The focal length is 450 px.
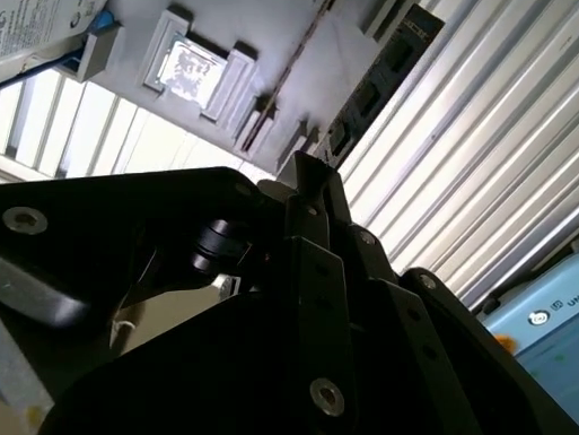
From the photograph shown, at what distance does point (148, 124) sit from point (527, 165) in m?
0.290

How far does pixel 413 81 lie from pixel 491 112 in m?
0.063

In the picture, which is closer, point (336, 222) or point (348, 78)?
point (336, 222)

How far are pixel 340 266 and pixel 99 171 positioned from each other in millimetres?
308

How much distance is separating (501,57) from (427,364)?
0.926 feet

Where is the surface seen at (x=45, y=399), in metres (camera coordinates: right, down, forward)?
(-0.034, 0.026, 0.063)

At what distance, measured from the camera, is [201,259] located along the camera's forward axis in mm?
105

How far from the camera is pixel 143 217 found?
0.285 ft

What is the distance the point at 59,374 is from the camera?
66 mm

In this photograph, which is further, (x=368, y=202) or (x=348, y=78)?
(x=368, y=202)

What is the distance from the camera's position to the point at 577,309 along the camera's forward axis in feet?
1.200

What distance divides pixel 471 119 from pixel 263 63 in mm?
154

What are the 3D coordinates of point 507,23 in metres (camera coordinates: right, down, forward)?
(0.142, -0.126, 0.283)

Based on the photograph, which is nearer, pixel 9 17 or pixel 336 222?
pixel 336 222

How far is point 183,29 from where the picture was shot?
0.277m

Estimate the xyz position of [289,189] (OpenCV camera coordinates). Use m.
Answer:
(0.000, -0.008, 0.129)

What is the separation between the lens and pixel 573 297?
1.181 ft

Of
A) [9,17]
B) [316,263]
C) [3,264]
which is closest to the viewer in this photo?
[3,264]

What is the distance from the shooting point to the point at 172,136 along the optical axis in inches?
13.12

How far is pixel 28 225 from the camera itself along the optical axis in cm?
7.3

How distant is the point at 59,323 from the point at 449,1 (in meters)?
0.293

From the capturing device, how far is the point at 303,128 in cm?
31.6

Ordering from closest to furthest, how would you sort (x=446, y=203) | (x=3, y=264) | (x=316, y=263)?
(x=3, y=264) < (x=316, y=263) < (x=446, y=203)
